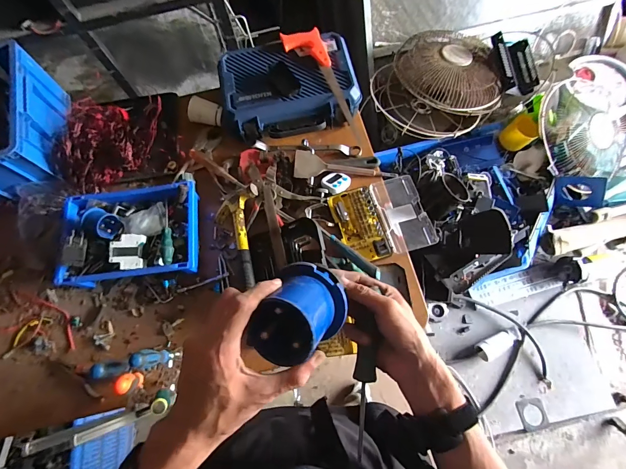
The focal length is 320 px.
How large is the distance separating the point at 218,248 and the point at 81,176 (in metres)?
0.373

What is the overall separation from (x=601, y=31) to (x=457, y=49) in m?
1.003

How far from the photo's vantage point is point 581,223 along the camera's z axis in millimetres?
1286

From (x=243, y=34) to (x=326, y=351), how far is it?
1174mm

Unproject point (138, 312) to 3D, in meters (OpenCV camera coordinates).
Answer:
(-0.413, 0.186, 0.764)

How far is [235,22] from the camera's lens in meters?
1.171

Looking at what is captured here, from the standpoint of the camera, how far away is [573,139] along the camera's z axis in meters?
1.318

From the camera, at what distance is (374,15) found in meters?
1.363

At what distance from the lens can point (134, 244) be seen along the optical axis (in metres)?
0.709

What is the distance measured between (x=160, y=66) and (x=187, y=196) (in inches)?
30.03

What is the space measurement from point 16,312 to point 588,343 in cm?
205.1

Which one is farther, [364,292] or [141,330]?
[141,330]

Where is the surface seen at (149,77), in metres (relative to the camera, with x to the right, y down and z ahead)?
(-0.620, -0.595, 1.223)

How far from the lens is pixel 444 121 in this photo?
4.261 ft

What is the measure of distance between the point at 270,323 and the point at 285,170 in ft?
1.867

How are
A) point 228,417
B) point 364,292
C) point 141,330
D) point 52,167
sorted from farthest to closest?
point 52,167 > point 141,330 > point 364,292 > point 228,417

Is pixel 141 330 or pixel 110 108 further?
pixel 110 108

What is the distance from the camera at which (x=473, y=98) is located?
1230 mm

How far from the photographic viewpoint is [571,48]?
5.440ft

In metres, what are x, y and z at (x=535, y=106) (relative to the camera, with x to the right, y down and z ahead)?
(0.915, -0.529, 1.327)

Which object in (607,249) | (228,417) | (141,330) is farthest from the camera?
(607,249)

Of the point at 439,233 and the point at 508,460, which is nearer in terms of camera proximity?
the point at 439,233

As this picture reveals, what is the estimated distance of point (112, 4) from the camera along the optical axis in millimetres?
820
